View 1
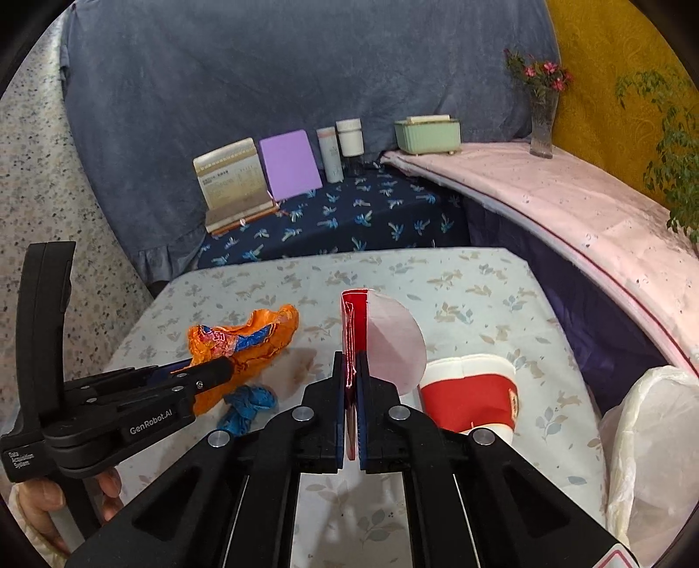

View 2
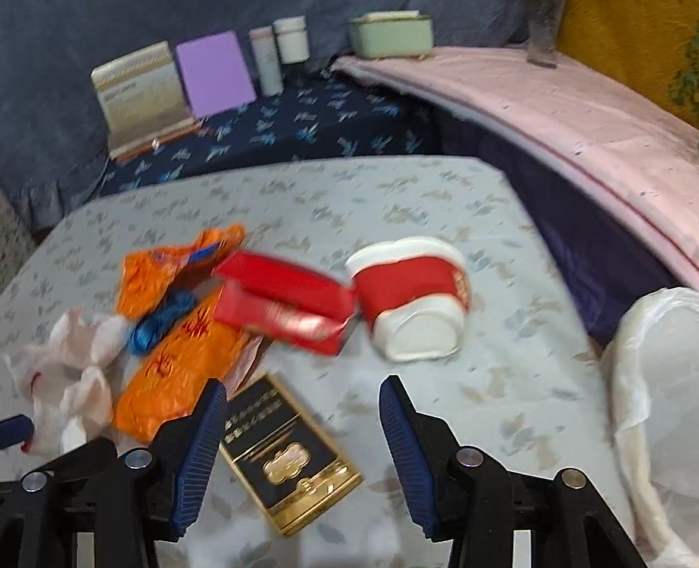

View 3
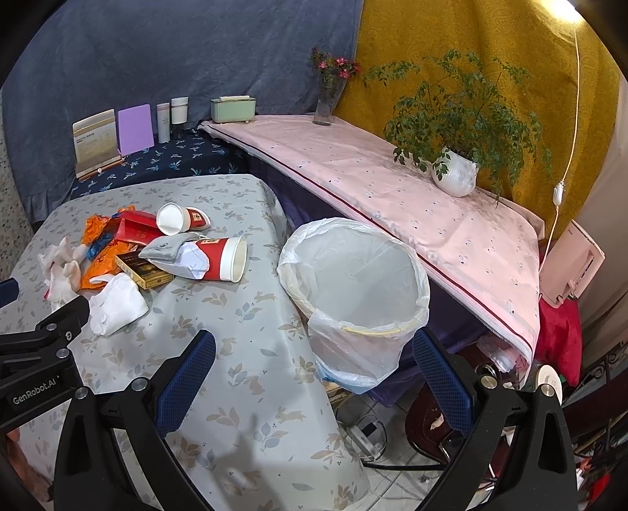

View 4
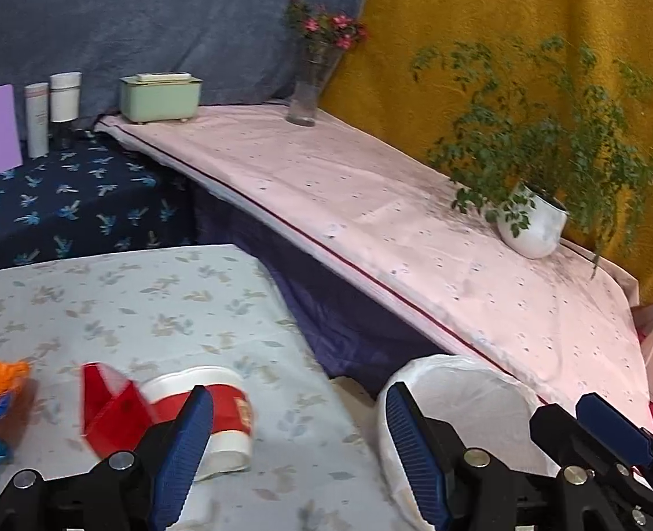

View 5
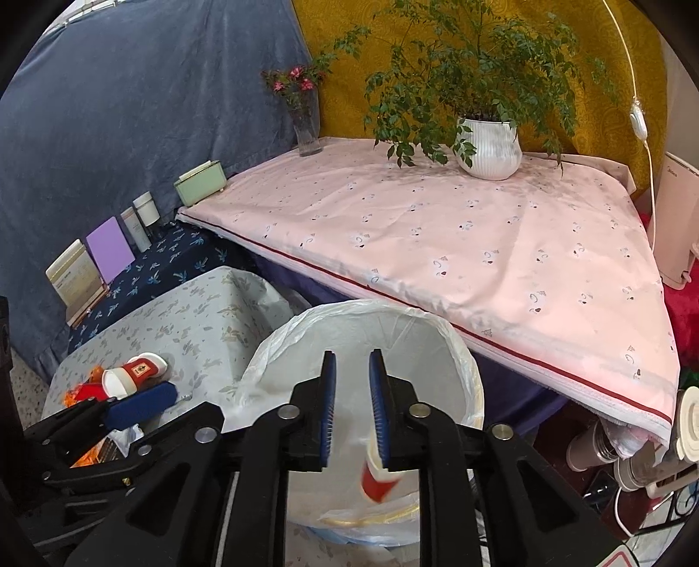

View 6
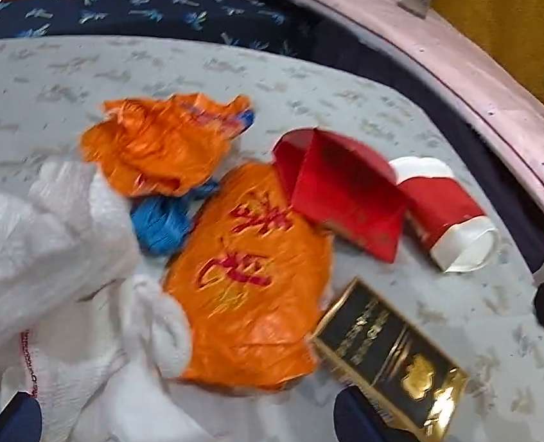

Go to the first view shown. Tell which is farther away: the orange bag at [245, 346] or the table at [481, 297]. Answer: the table
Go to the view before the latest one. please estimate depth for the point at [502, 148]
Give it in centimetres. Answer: around 42.8 cm
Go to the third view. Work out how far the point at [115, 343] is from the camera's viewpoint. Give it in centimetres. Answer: around 21.5 cm
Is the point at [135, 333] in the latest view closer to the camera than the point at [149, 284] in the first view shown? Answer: yes
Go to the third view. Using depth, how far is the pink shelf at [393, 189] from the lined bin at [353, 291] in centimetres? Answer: around 28.6 cm
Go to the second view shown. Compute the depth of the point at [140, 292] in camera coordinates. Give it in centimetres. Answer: around 25.5 cm
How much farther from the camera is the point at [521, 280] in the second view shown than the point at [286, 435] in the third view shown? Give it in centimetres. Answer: 8.5 cm
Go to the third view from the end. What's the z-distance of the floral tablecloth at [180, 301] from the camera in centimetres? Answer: around 37.0 cm
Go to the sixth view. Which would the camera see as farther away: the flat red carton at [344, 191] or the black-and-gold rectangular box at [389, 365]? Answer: the flat red carton
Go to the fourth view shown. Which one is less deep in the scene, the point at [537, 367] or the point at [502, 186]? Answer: the point at [537, 367]
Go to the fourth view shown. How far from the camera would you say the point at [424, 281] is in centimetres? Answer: around 46.4 cm
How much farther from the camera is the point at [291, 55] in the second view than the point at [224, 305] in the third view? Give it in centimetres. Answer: 52.6 cm
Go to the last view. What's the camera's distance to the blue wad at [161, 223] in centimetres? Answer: around 18.5 cm
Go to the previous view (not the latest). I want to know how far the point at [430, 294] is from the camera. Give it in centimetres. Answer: around 28.1 cm
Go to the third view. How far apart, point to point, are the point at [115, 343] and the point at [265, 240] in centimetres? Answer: around 28.5 cm
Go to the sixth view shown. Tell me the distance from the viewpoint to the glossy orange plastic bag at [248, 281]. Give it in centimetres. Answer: around 17.5 cm
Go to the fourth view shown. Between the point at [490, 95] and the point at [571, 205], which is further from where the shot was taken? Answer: the point at [490, 95]
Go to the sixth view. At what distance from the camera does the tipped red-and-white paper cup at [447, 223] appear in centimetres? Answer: around 24.4 cm
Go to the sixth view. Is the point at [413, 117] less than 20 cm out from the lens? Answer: no
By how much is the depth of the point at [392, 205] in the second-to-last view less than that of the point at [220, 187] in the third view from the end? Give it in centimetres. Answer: 10.5 cm
